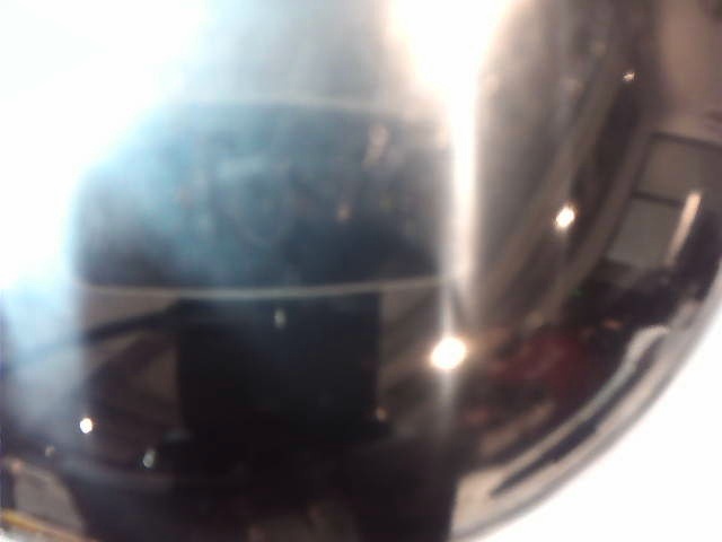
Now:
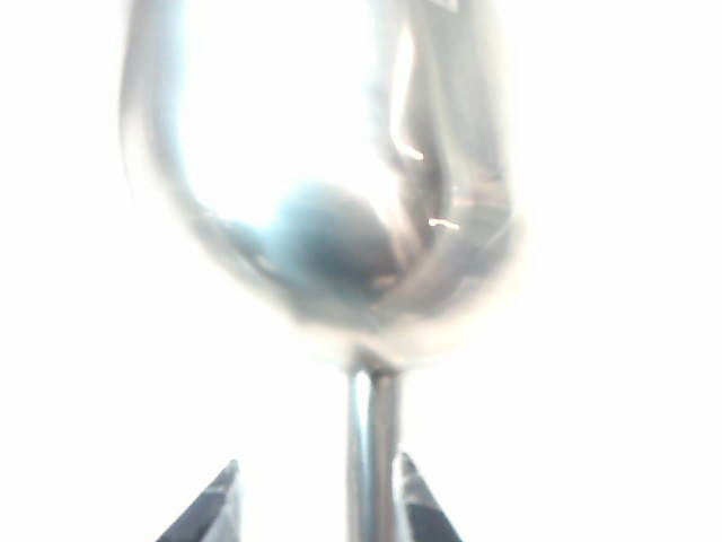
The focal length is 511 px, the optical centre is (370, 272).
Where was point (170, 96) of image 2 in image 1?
out of view
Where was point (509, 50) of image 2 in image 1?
out of view
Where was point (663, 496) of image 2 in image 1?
out of view
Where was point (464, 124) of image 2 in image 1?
out of view
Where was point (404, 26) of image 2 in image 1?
out of view
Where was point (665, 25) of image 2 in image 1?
out of view
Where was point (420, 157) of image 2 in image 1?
out of view
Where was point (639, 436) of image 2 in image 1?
out of view
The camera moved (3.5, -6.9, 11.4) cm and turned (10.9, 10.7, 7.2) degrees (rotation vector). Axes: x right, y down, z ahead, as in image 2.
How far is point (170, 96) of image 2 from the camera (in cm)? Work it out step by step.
Match in image 1: out of view, so can't triangulate
Depth by eye: about 19.7 cm
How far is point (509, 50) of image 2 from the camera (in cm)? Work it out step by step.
Match in image 1: out of view, so can't triangulate
Depth by eye: about 20.5 cm
